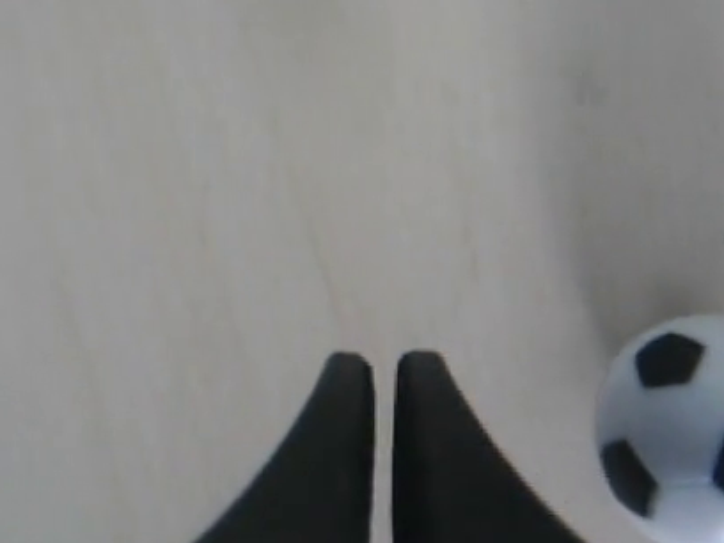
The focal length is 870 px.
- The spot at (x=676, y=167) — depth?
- 13.6 cm.
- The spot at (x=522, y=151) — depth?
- 13.7 cm.
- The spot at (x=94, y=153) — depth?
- 14.0 cm.
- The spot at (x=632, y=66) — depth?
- 13.3 cm.
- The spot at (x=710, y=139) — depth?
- 13.5 cm.
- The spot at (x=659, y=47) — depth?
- 13.2 cm.
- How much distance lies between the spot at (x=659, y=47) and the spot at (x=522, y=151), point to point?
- 2.6 cm.
